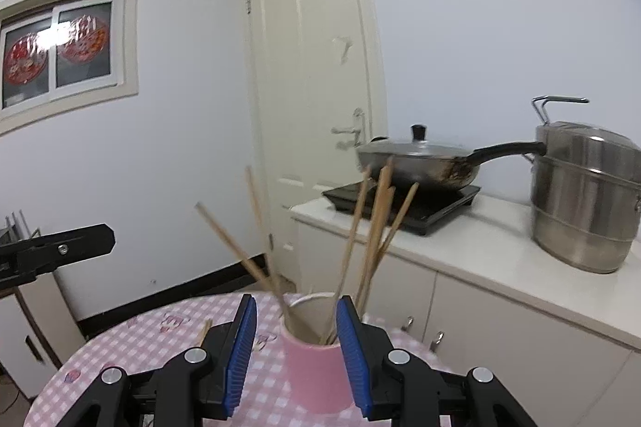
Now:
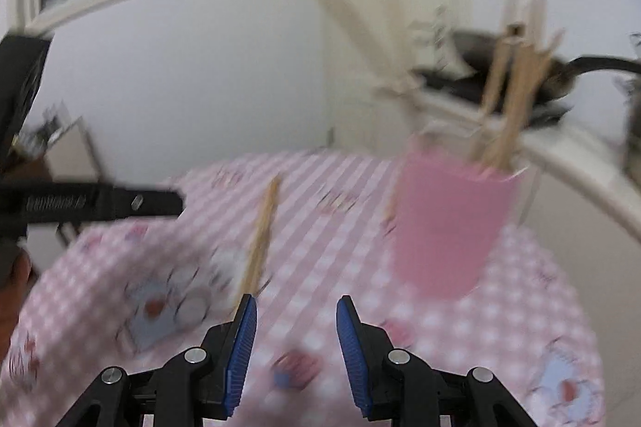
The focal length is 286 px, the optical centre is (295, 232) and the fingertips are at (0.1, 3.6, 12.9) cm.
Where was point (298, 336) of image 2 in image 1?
out of view
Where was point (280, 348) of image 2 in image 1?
out of view
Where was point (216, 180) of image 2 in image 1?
[163, 324]
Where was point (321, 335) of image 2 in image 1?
out of view
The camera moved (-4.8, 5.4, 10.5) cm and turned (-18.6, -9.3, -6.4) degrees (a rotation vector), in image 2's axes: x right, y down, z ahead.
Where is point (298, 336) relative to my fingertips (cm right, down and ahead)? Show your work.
Match in image 1: out of view, so can't triangulate
Depth ~ 18.0 cm
Right of the camera ~ 0.2 cm
Down from the camera ~ 6.9 cm
Offset = (right, down, depth) - fingertips = (0.2, 6.9, 18.0) - (0.1, 3.6, 12.9) = (0.1, 3.3, 5.1) cm
Between the fingers? no
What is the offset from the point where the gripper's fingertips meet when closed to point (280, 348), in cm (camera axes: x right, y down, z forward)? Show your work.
Match in image 1: out of view, so can't triangulate
Depth ~ 17.4 cm
Right of the camera ~ -0.9 cm
Down from the camera ~ 7.5 cm
Offset = (right, down, depth) - fingertips = (-0.9, 7.5, 17.4) - (0.1, 3.6, 12.9) = (-1.0, 3.9, 4.5) cm
Between the fingers? no
